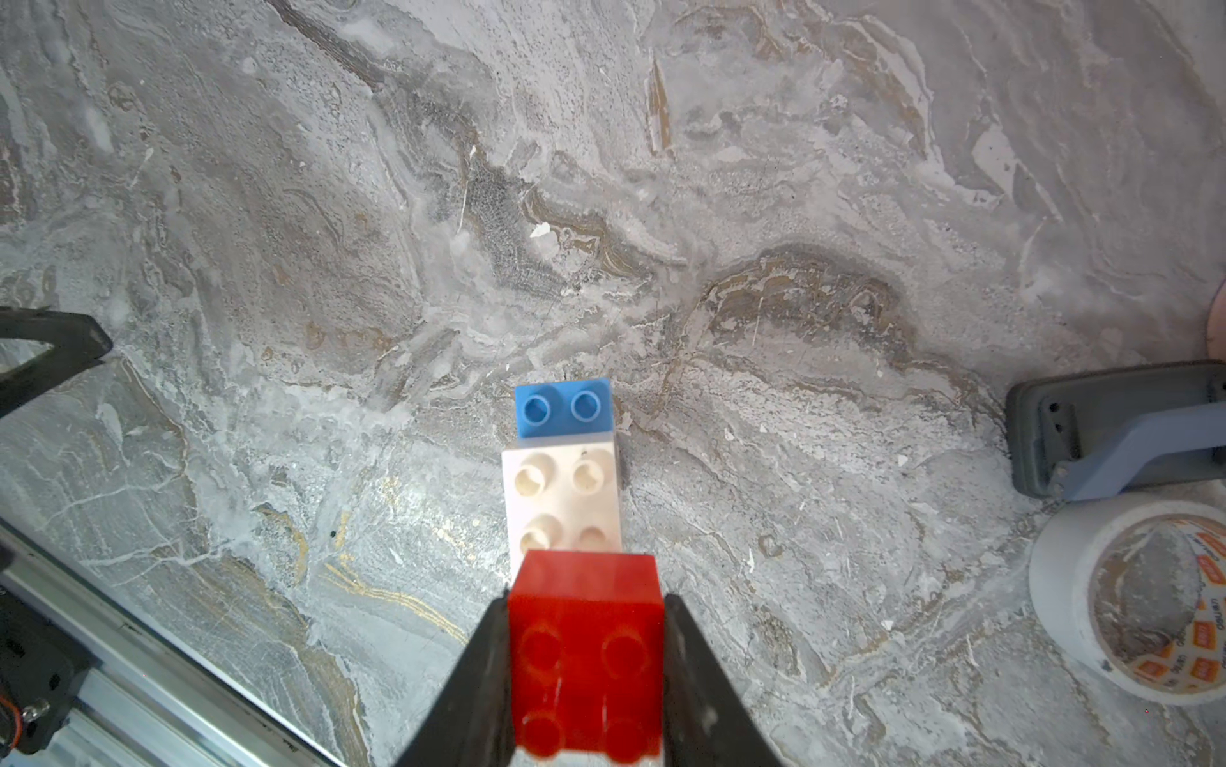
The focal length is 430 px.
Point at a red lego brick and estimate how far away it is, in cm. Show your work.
Position in the image: (585, 603)
Edge pixels: (512, 655), (662, 658)
Size in the image = sqrt((662 - 512)^2 + (658 - 655)^2) = 150 px
True size ≈ 2.8 cm
Distance from the camera = focal length * true size / size in the image = 430 * 2.8 / 150 = 8.0 cm
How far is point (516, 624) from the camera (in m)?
0.08
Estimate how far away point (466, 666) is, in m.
0.07
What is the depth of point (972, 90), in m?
0.24
